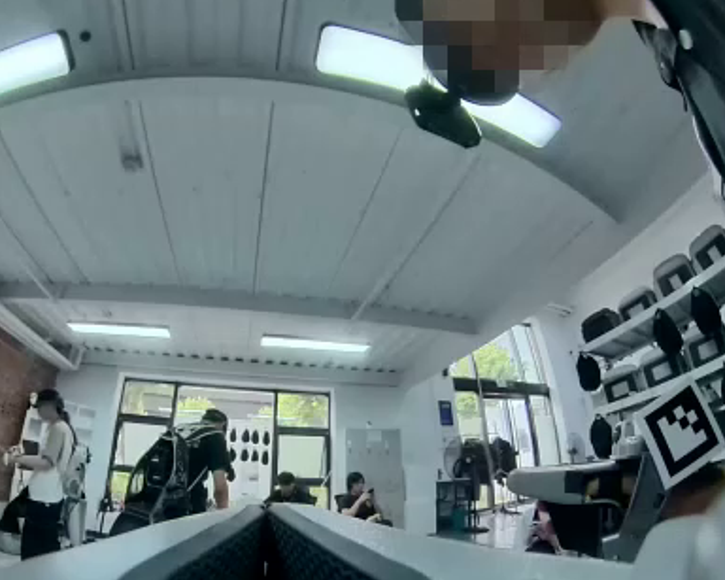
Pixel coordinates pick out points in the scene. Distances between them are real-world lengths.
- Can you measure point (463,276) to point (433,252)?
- Around 562 millimeters.
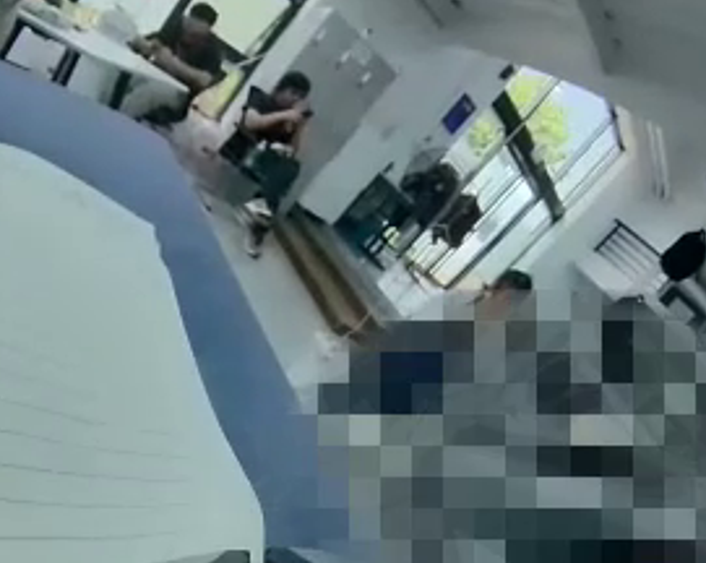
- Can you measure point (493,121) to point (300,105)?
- Around 3351 millimeters.
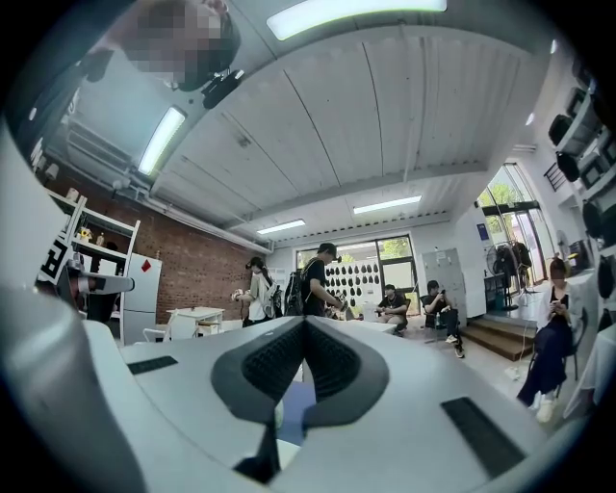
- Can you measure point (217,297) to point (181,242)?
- Around 1677 millimeters.
